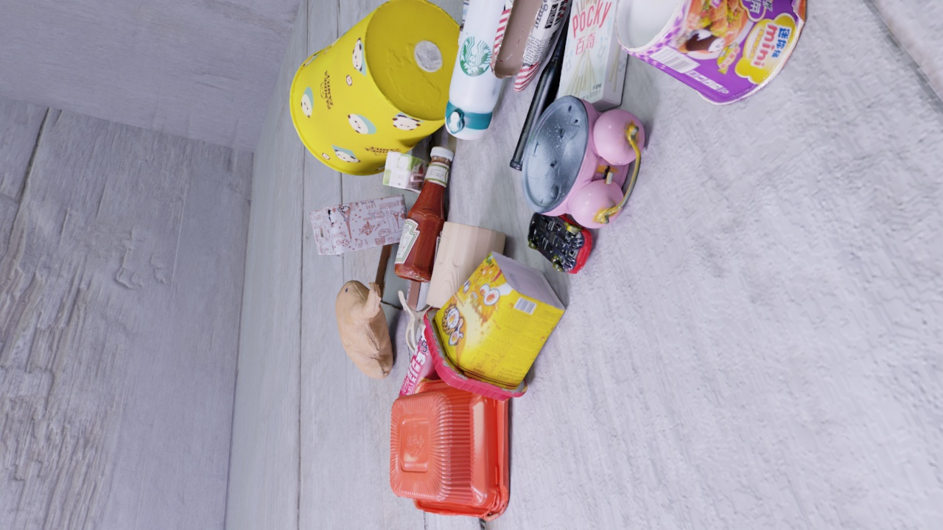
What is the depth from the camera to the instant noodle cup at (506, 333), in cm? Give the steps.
Edge pixels: (522, 263), (459, 378)
Real size across the view ≈ 14.0 cm
Size in the image = √((522 - 459)² + (378 - 263)²) = 131 px
Focal length ≈ 680 px
Depth = focal length · real size / size in the image = 680 · 14.0 / 131 = 72.7 cm
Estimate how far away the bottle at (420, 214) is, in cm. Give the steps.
Edge pixels: (443, 147), (410, 279)
Real size across the view ≈ 20.6 cm
Size in the image = √((443 - 410)² + (279 - 147)²) = 136 px
Depth = focal length · real size / size in the image = 680 · 20.6 / 136 = 103.0 cm
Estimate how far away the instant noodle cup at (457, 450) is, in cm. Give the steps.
Edge pixels: (440, 379), (440, 514)
Real size across the view ≈ 16.1 cm
Size in the image = 514 - 379 = 135 px
Depth = focal length · real size / size in the image = 680 · 16.1 / 135 = 81.1 cm
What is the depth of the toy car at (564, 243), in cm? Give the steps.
Edge pixels: (529, 222), (587, 259)
Real size across the view ≈ 7.1 cm
Size in the image = √((587 - 529)² + (259 - 222)²) = 69 px
Depth = focal length · real size / size in the image = 680 · 7.1 / 69 = 70.0 cm
